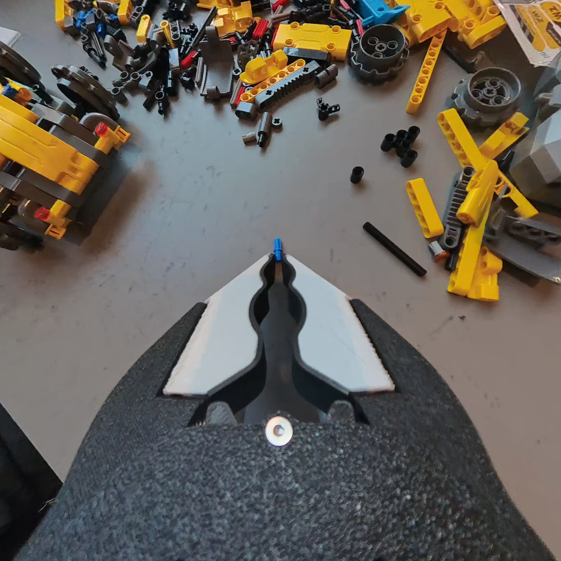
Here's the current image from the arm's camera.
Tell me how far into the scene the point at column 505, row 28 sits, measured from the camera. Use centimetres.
17.0 centimetres.
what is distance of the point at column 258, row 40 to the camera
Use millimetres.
Depth: 187 millimetres.
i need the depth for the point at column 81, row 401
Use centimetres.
Roughly 14.8 centimetres.
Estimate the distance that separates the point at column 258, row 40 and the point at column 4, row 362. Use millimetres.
Close to 299 millimetres.
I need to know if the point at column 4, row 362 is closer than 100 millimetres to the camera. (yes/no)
No.
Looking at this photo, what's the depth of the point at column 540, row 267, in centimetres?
The point at column 540, row 267 sits about 12.8 centimetres away.
